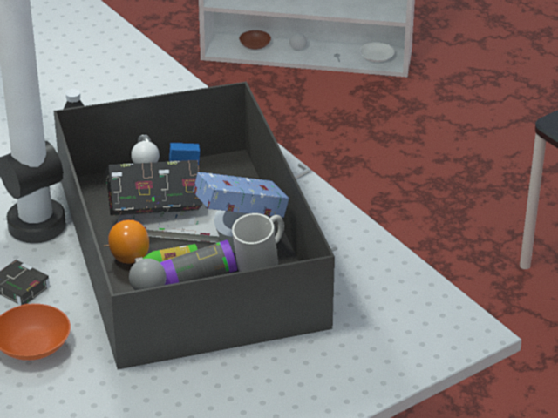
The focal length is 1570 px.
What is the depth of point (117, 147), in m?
3.236
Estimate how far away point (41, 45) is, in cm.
367.5
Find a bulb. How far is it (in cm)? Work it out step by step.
Location: (145, 151)
Endpoints: (132, 149), (157, 149)
Size in pixels = 157 − 132 = 25 px
Physical size ≈ 4.8 cm
Depth = focal length × physical size ÷ size in pixels = 1570 × 4.8 ÷ 25 = 301.4 cm
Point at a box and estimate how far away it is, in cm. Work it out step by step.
Location: (240, 194)
Endpoints: (194, 189), (288, 201)
Size in pixels = √((288 − 194)² + (201 − 189)²) = 95 px
Physical size ≈ 17.8 cm
Depth = focal length × physical size ÷ size in pixels = 1570 × 17.8 ÷ 95 = 294.2 cm
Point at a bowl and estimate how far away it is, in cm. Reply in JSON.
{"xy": [33, 331], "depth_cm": 286.3}
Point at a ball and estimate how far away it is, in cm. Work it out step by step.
Location: (146, 274)
Endpoints: (129, 276), (163, 270)
Size in pixels = √((163 − 129)² + (276 − 270)²) = 35 px
Physical size ≈ 6.2 cm
Depth = focal length × physical size ÷ size in pixels = 1570 × 6.2 ÷ 35 = 278.1 cm
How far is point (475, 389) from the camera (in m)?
3.851
